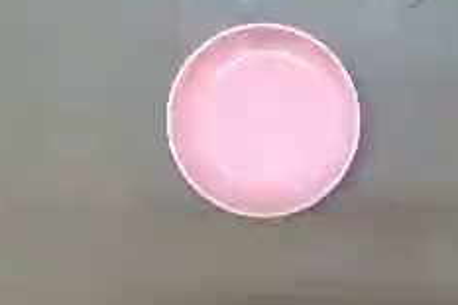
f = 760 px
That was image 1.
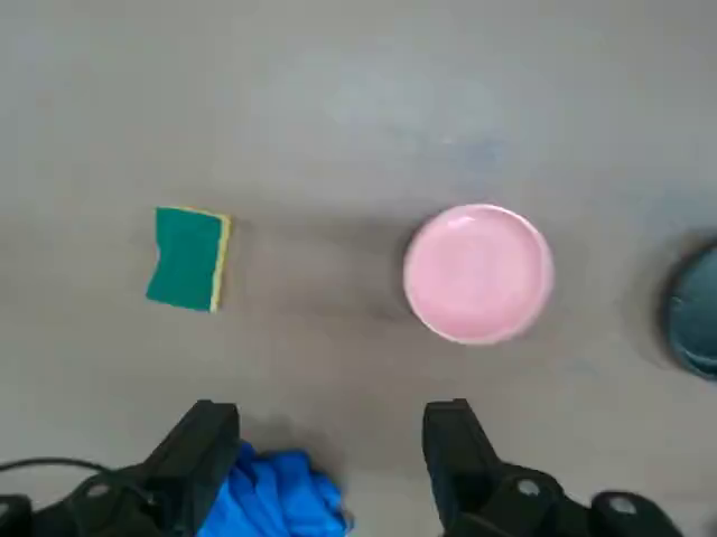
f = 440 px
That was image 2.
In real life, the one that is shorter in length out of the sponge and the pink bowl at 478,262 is the sponge.
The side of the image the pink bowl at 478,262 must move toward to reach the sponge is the left.
